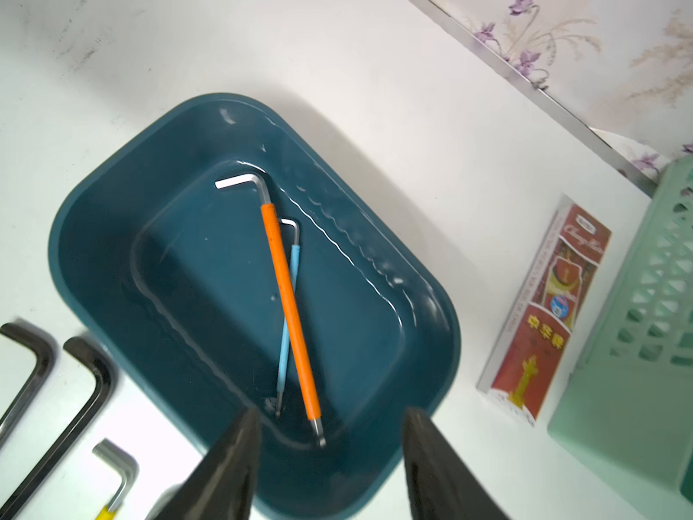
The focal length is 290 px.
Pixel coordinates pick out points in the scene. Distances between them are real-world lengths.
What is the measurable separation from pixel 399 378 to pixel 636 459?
0.520ft

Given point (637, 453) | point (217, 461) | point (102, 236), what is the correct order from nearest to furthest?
point (217, 461) → point (102, 236) → point (637, 453)

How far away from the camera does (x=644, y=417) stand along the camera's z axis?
219mm

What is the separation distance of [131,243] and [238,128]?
114 millimetres

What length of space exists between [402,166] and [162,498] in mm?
318

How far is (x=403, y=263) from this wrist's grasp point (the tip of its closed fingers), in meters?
0.133

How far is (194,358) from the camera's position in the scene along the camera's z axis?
0.209m

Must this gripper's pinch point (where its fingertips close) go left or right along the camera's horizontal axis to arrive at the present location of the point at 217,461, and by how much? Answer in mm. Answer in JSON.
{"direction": "left", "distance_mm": 24}

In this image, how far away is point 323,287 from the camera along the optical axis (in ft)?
0.804

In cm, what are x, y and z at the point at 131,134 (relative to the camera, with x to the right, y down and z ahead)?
(-18.1, -9.8, 23.0)

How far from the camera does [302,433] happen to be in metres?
0.221

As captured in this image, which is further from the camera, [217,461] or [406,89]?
[406,89]

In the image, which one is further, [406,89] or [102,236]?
[406,89]

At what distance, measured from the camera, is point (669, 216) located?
0.314 m

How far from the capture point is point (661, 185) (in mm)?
343

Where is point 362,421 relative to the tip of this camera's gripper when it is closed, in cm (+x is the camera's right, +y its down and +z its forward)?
(1.9, 6.8, 13.6)

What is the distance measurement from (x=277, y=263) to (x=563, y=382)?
0.274 metres

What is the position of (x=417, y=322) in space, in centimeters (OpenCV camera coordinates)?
(5.5, 4.7, 23.8)

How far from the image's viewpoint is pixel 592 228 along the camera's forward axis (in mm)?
310

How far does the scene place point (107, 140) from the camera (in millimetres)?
225

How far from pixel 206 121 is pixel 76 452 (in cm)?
23.8

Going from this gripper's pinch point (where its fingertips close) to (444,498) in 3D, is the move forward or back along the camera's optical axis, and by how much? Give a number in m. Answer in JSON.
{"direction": "back", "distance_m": 0.027}

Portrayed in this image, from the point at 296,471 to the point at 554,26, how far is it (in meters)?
0.454

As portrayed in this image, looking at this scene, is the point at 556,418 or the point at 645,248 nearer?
the point at 556,418

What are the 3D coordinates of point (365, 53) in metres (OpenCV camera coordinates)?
(0.018, -0.194, 0.295)

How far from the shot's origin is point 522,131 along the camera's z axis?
0.324 m

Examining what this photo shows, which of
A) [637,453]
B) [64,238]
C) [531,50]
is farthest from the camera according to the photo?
[531,50]
